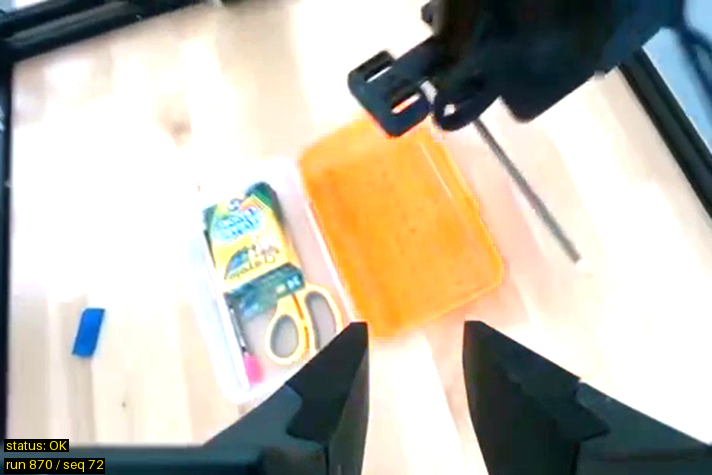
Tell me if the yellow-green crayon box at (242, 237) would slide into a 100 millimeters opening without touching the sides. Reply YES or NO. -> YES
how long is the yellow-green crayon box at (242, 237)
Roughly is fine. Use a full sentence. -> The actual length of the yellow-green crayon box at (242, 237) is close to 118 millimeters.
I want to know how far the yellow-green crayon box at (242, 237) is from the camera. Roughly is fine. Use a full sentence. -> As far as I can tell, the yellow-green crayon box at (242, 237) is 450 millimeters from the camera.
